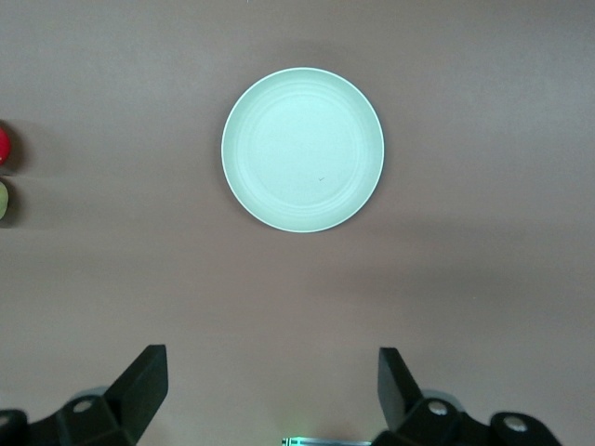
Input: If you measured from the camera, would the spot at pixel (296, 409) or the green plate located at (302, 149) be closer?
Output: The nearer one is the green plate located at (302, 149).
